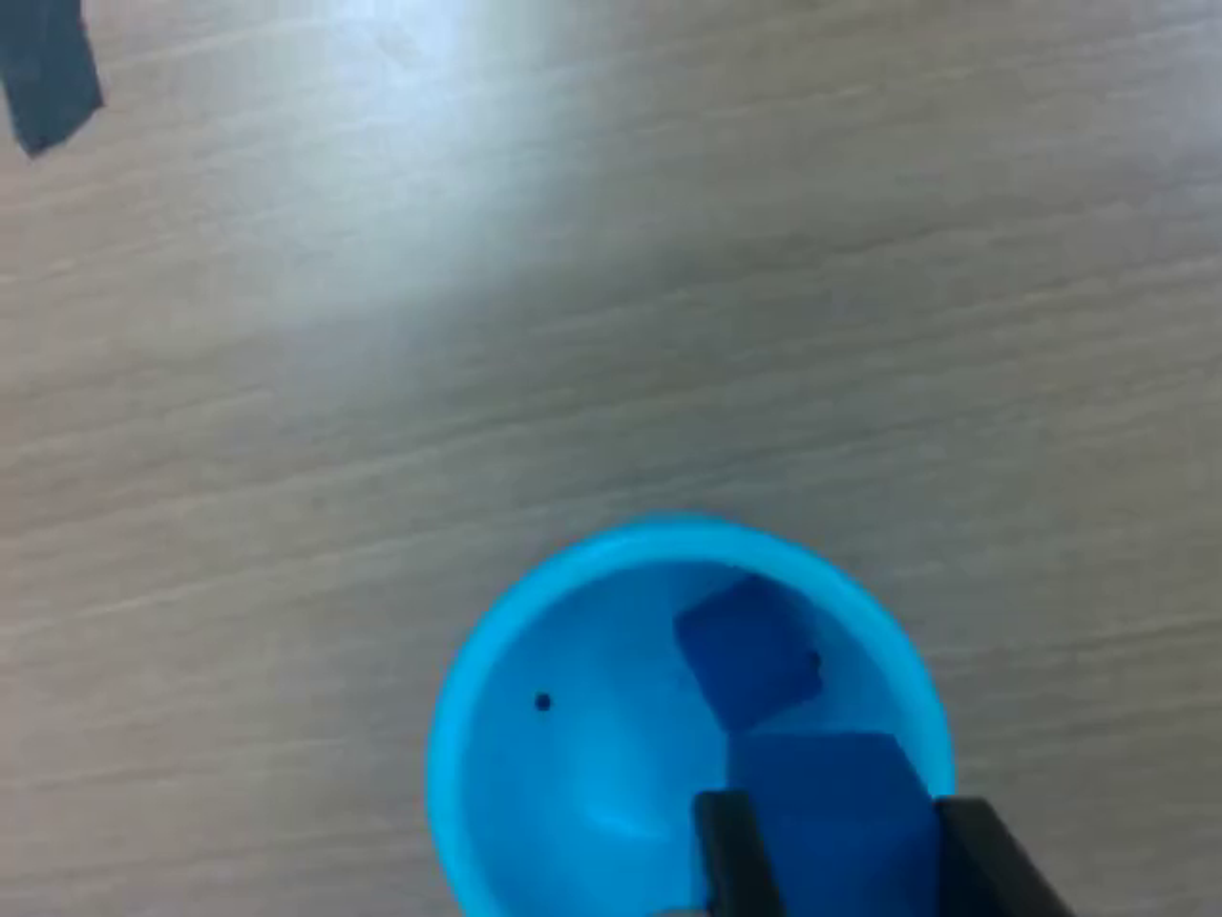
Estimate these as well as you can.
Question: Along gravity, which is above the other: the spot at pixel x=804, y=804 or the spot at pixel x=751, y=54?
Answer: the spot at pixel x=804, y=804

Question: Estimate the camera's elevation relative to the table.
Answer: 287 mm

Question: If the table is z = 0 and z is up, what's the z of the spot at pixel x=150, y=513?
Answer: 0 mm

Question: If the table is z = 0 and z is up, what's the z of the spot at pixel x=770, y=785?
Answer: 133 mm

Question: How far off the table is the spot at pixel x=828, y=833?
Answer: 144 mm

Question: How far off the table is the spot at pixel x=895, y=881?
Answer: 144 mm

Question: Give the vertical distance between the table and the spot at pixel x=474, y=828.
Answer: 68 mm

